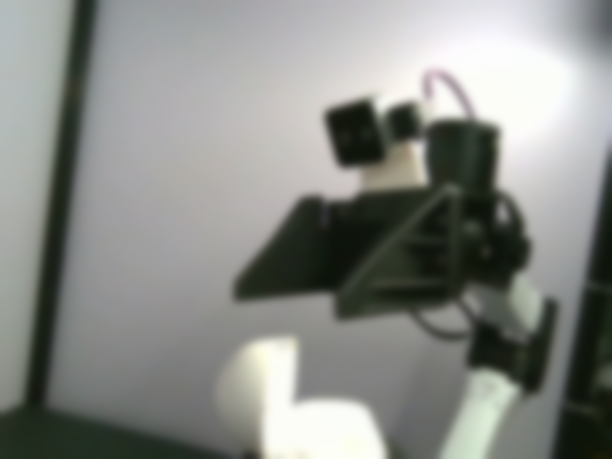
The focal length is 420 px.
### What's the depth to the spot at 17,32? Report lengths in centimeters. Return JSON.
{"value_cm": 73.0}

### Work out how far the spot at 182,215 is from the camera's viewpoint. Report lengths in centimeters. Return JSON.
{"value_cm": 81.2}

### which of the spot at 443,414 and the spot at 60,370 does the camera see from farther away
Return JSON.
{"value": "spot at 60,370"}

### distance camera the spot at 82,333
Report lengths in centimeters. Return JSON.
{"value_cm": 85.9}

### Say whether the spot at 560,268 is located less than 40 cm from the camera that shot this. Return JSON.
{"value": false}

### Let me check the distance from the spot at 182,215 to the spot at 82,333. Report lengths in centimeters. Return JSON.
{"value_cm": 32.4}

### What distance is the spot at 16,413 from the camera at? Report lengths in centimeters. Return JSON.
{"value_cm": 81.2}

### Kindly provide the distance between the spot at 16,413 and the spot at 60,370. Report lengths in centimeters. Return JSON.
{"value_cm": 9.8}

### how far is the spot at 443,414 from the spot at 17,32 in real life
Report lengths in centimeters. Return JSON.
{"value_cm": 99.4}

